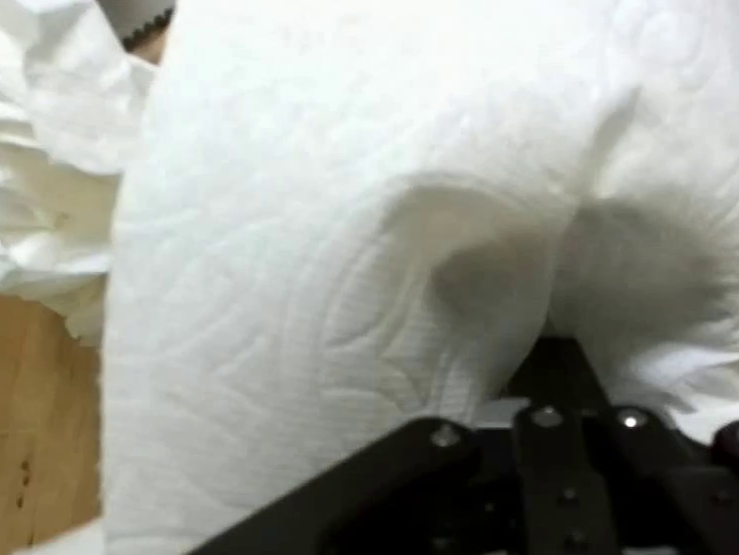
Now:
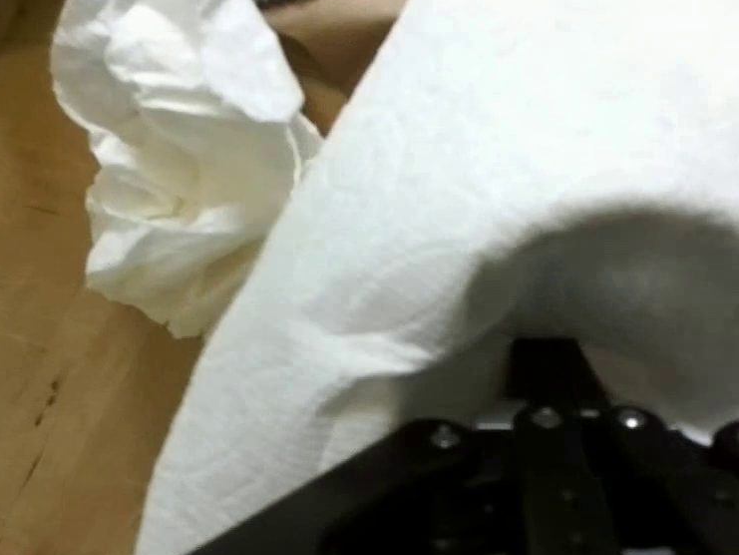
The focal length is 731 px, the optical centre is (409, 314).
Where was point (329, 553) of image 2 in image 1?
on the gripper
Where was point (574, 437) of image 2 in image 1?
on the gripper
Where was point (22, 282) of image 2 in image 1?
out of view
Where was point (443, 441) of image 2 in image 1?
on the gripper
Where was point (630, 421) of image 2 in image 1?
on the gripper
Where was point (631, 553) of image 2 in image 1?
on the gripper
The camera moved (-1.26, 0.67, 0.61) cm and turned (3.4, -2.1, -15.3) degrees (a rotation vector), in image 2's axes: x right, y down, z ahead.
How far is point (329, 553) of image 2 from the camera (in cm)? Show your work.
Match in image 1: it moves with the camera, so can't triangulate
Depth by eye ≈ 9.5 cm
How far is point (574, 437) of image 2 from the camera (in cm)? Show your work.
Match in image 1: it moves with the camera, so can't triangulate
Depth by eye ≈ 12.1 cm
